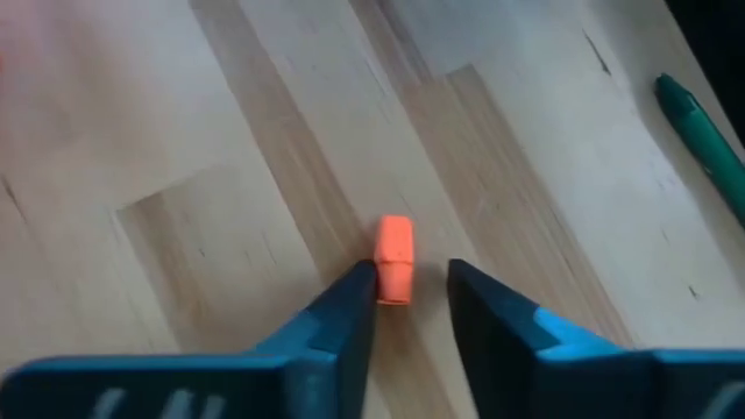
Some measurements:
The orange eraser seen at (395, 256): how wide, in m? 0.010
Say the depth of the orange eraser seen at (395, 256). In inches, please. 4.0
